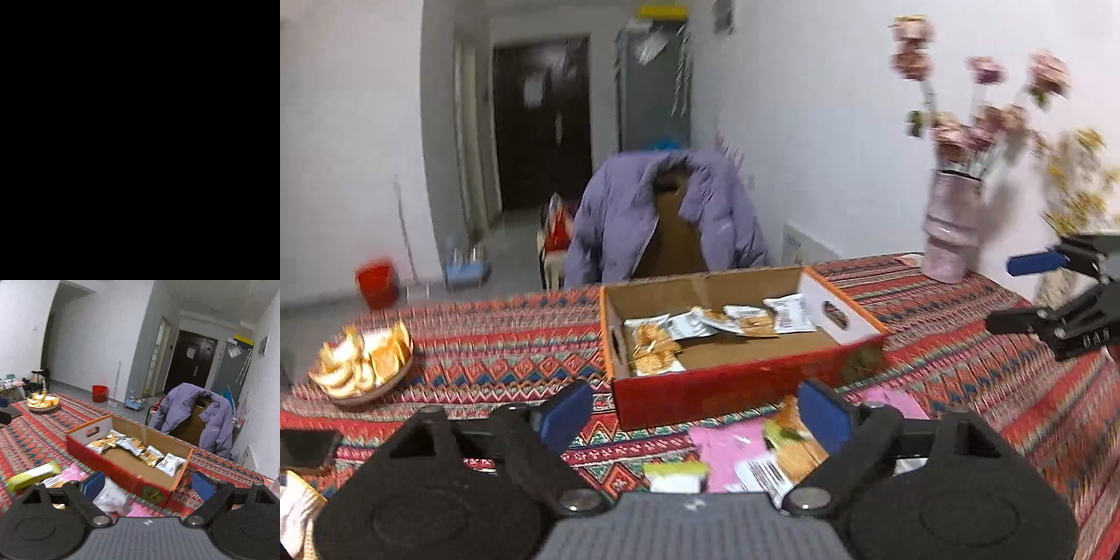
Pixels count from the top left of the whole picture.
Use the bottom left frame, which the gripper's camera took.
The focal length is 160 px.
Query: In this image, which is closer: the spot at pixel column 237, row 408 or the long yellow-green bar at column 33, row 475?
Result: the long yellow-green bar at column 33, row 475
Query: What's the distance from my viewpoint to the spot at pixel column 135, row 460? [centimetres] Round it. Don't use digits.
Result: forty-nine centimetres
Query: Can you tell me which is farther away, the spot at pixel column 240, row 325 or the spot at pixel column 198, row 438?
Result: the spot at pixel column 240, row 325
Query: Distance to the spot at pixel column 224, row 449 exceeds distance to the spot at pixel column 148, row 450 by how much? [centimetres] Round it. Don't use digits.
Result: fifty-eight centimetres
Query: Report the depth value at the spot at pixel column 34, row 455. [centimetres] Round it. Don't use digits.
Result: forty centimetres
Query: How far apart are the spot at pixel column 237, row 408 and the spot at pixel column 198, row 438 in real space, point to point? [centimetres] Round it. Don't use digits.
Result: one hundred sixty centimetres
